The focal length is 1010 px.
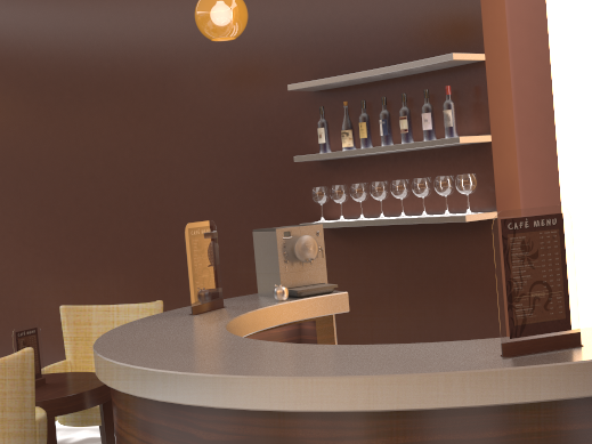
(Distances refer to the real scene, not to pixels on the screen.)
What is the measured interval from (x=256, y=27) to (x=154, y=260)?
1.83 metres

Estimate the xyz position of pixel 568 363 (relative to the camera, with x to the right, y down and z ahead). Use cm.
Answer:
(73, 38, 268)

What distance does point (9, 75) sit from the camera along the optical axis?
303 inches

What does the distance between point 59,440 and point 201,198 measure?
200 centimetres

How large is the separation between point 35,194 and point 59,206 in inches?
8.8

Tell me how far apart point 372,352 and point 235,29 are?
9.72 feet

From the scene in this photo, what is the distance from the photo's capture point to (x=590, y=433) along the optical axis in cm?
274

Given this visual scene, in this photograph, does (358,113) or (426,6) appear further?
(358,113)

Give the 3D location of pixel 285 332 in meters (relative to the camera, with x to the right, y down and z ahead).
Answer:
(-0.05, 0.55, 5.00)

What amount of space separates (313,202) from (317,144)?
379 mm

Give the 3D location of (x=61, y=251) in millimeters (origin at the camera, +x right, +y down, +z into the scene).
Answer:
(-1750, 222, 7635)

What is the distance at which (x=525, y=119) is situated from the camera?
668 centimetres

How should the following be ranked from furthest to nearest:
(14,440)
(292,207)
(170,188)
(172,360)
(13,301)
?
(13,301) → (170,188) → (292,207) → (14,440) → (172,360)

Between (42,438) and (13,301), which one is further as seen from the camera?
(13,301)

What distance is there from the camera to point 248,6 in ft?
22.2

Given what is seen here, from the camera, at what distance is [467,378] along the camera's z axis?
2.69m

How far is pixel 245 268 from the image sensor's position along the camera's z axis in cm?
694

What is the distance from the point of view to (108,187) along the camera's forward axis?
7439 millimetres

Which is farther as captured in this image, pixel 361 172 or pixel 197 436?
pixel 361 172

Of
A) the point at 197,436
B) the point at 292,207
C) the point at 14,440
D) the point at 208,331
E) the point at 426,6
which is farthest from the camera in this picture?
the point at 292,207

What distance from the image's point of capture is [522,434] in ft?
8.98

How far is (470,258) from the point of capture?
5722 millimetres

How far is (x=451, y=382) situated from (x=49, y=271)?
17.9 feet
